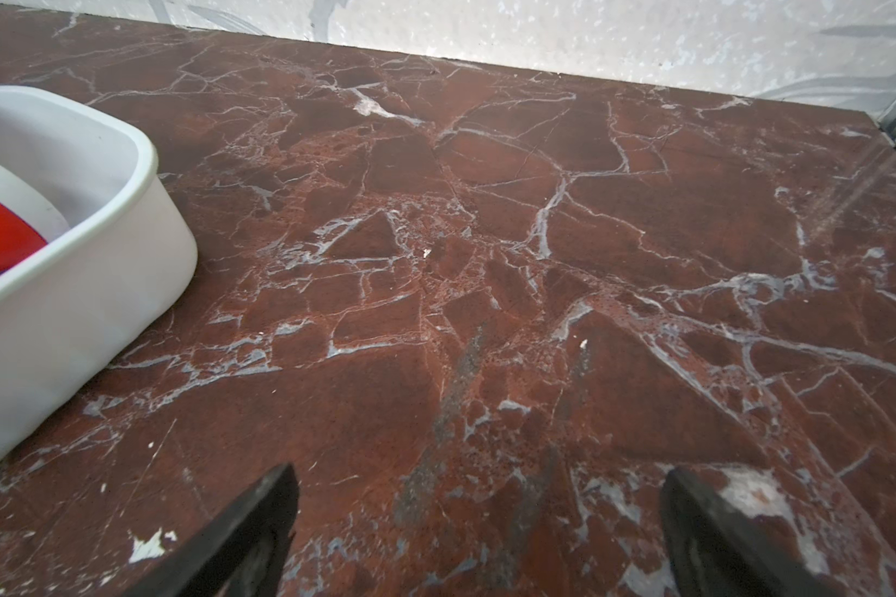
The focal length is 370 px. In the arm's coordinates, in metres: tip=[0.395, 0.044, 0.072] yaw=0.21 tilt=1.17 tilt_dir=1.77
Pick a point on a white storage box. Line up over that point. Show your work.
White storage box: pixel (49, 321)
Where the gripper would land: (472, 524)
Offset right in the picture: about -0.162 m
Offset up in the picture: about 0.052 m
Picture right, in the arm's axes = (cos(yaw), sin(yaw)) = (cos(0.21), sin(0.21)) = (0.978, 0.208)
Picture up, in the arm's axes = (-sin(yaw), cos(yaw)) = (-0.208, 0.978)
Move = offset right * picture right + offset up * picture up = -0.162 * (0.978, 0.208) + 0.052 * (-0.208, 0.978) = (-0.169, 0.017) m
New position = tip + move = (0.395, 0.044) + (-0.169, 0.017) = (0.226, 0.061) m
Length of the move = sqrt((-0.169)^2 + 0.017^2) = 0.170 m
Lined up already (within 0.02 m)? 0.170 >= 0.02, so no
